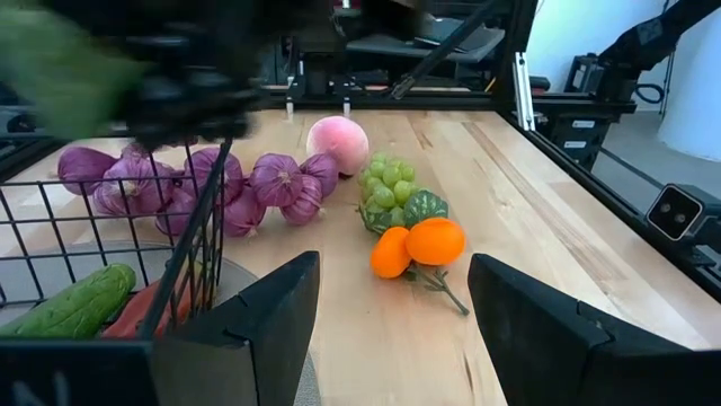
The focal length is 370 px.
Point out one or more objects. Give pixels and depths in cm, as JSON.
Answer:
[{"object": "cucumber", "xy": [73, 305], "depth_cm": 21.1}]

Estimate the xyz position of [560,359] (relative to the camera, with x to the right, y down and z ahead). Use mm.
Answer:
(36, 28, 66)

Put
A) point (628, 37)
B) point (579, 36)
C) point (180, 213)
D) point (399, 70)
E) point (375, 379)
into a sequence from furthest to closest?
point (579, 36) > point (399, 70) > point (628, 37) > point (180, 213) > point (375, 379)

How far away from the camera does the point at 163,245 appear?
0.347 m

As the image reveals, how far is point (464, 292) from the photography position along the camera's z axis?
0.302 metres

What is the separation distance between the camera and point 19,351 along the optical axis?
34mm

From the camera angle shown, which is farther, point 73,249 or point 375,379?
point 73,249

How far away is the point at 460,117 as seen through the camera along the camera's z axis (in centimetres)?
69.8

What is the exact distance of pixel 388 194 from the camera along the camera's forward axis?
1.161 ft

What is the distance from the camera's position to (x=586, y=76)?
3.093 metres

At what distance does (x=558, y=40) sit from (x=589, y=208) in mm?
3440

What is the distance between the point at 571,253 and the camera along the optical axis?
352 mm

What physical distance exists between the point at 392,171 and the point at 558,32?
140.20 inches

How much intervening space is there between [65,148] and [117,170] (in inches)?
12.86

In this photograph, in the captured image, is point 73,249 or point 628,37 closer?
point 73,249

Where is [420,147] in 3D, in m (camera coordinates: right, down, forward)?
(0.089, -0.095, 0.572)

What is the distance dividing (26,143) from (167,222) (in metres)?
0.374

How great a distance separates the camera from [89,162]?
344 mm
